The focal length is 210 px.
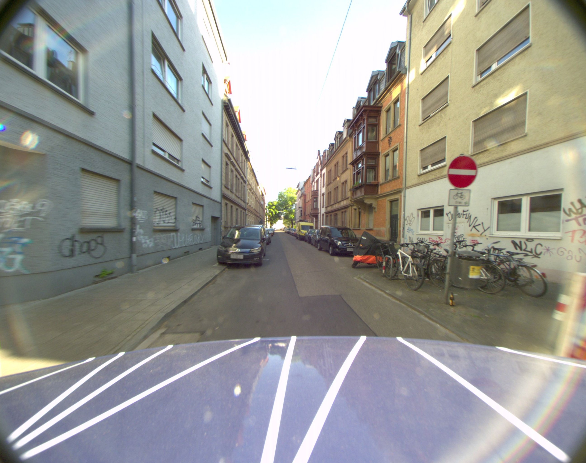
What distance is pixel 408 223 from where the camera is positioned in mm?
11959

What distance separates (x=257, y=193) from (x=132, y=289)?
42.4m

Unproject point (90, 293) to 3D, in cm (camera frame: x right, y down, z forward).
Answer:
(-475, 140, 480)

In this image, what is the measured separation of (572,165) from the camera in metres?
5.31

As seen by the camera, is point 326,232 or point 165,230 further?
point 326,232

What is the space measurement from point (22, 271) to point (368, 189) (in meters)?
16.4

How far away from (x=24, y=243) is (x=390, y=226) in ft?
51.0

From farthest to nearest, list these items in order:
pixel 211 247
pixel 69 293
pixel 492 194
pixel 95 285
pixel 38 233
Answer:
pixel 211 247
pixel 492 194
pixel 95 285
pixel 69 293
pixel 38 233

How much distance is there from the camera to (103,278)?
5224mm

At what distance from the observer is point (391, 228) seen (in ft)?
45.9

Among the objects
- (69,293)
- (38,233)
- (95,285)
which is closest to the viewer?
(38,233)

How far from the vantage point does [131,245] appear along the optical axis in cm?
606

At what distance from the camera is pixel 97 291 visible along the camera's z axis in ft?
16.5

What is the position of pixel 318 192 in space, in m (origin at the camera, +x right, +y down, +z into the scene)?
(4.50, -7.54, 37.39)

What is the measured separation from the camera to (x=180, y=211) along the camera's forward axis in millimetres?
9233

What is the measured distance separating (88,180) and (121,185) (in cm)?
97

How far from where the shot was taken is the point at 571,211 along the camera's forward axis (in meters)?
5.34

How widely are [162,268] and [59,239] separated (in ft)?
12.1

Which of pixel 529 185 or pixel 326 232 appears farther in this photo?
pixel 326 232

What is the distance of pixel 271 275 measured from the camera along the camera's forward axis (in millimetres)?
7344

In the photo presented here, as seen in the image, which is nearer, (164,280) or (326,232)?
(164,280)

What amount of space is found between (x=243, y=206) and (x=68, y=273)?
23.0m

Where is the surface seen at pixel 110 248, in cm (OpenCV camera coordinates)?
(-490, 39, 549)
